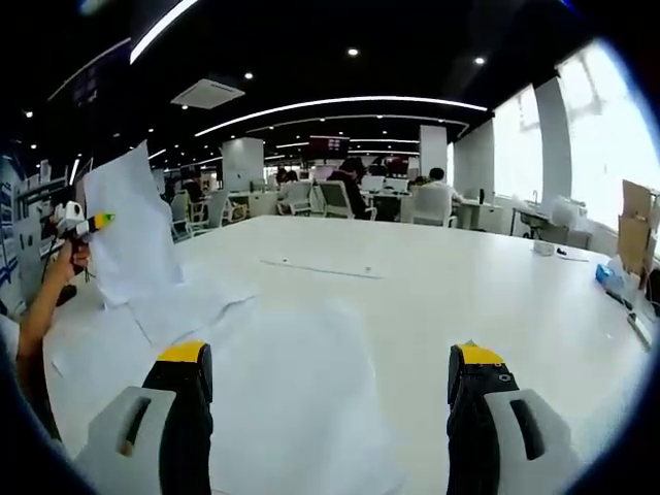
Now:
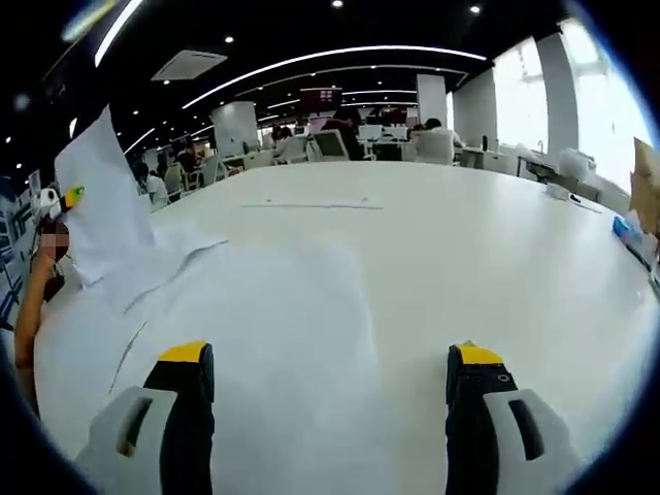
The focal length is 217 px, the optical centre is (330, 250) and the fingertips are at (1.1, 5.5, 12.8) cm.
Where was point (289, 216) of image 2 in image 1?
[307, 279]
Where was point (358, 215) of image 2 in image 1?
[364, 283]
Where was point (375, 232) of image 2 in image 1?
[379, 301]
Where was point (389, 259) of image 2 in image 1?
[389, 325]
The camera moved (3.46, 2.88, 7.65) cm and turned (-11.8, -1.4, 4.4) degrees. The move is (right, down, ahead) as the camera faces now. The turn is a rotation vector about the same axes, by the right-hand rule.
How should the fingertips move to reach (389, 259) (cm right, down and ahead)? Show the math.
Match in image 1: (389, 325)
Lens distortion: too large to triangulate
Depth by eye ≈ 21.4 cm
Right of the camera ≈ 6.0 cm
Down from the camera ≈ 0.9 cm
Offset = (right, down, depth) − fingertips = (6.0, 0.9, 21.4) − (1.1, 5.5, 12.8) = (4.9, -4.6, 8.6) cm
If I closed now, would that point be between the fingertips? no
